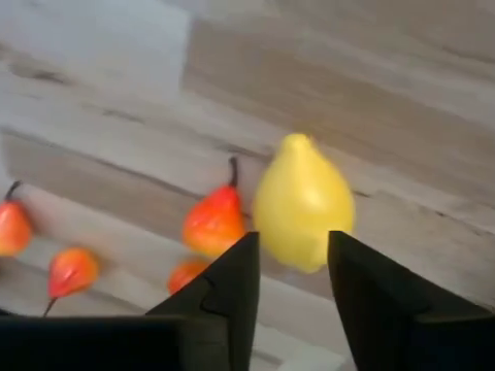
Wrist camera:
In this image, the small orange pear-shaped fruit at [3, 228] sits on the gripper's left.
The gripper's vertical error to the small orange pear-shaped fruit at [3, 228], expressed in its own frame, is 4.2 centimetres down.
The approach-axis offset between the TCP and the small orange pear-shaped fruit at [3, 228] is 8.7 centimetres.
